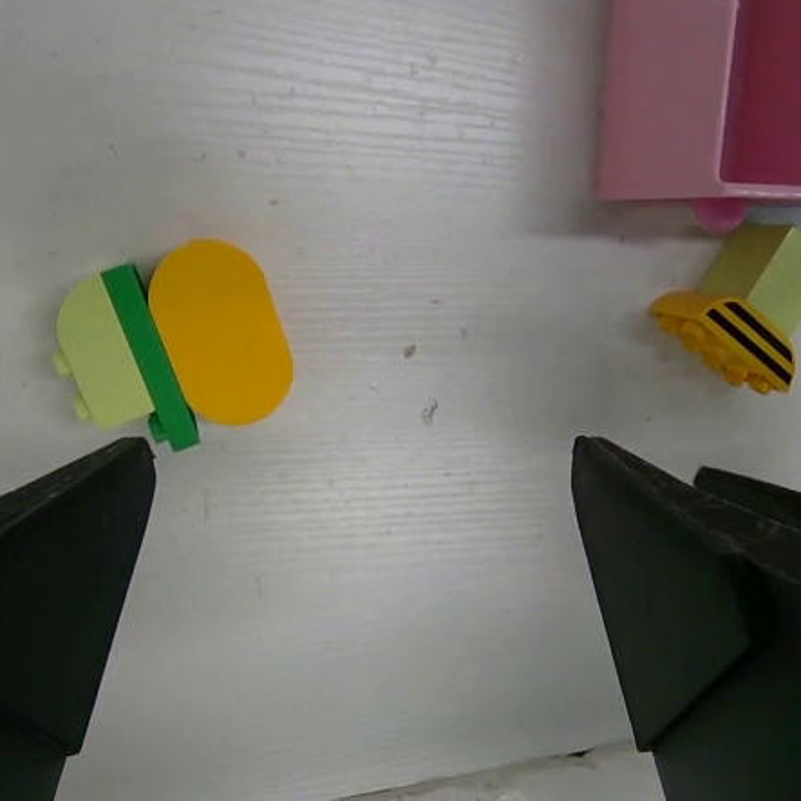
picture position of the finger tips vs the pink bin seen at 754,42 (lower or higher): lower
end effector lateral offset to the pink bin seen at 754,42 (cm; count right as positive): +16
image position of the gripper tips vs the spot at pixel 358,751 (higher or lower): higher
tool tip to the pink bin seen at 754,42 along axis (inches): 9
